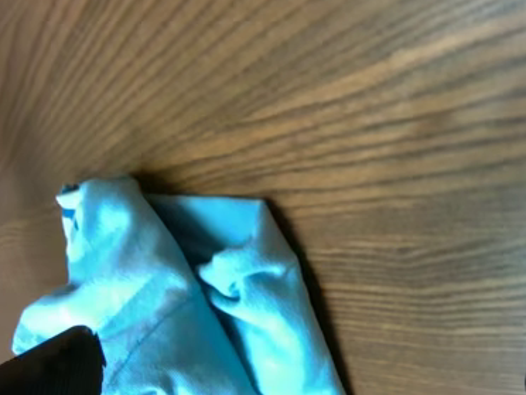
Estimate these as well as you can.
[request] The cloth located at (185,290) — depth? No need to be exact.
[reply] approx. 219 millimeters
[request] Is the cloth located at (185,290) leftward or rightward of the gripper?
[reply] left
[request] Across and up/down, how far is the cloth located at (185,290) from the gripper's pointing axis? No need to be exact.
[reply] left: 63 millimeters, then down: 66 millimeters
